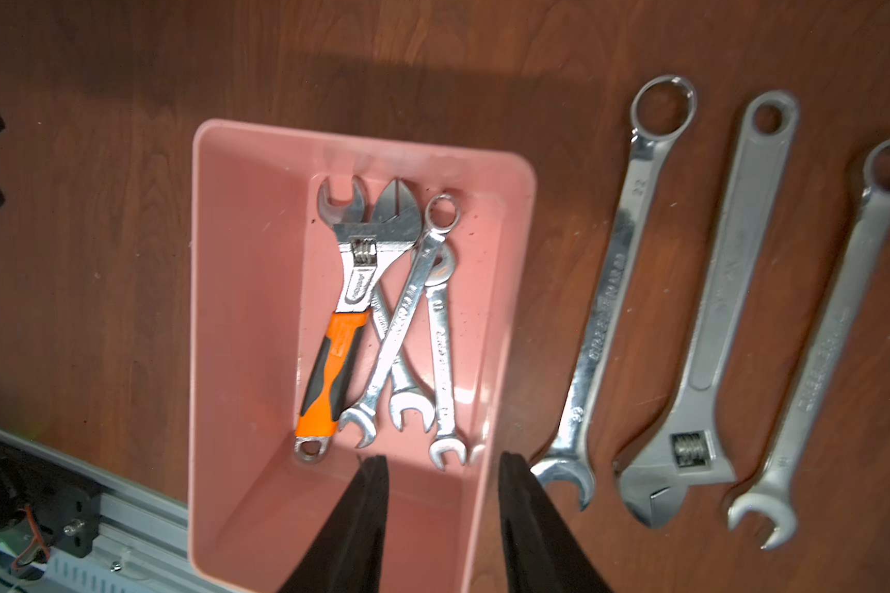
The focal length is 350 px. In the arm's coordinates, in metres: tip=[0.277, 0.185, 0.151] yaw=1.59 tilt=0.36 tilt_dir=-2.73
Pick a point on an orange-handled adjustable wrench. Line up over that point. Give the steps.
Orange-handled adjustable wrench: at (337, 351)
Where the gripper would land: (485, 338)
Error right in the picture ≈ -0.100 m
Error up in the picture ≈ -0.011 m
Picture right, in the arm's axes = (cos(yaw), sin(yaw)) = (cos(1.59), sin(1.59)) = (-0.019, 1.000)
Picture up, in the arm's axes = (-sin(yaw), cos(yaw)) = (-1.000, -0.019)
Move = error right × picture right + error up × picture up = -0.100 × (-0.019, 1.000) + (-0.011) × (-1.000, -0.019) = (0.013, -0.100) m
New position = tip + move = (0.277, 0.185) + (0.013, -0.100) = (0.290, 0.085) m
Distance to move = √(0.013² + (-0.100)²) = 0.101 m
Lined up already (within 0.02 m)? 0.101 ≥ 0.02, so no
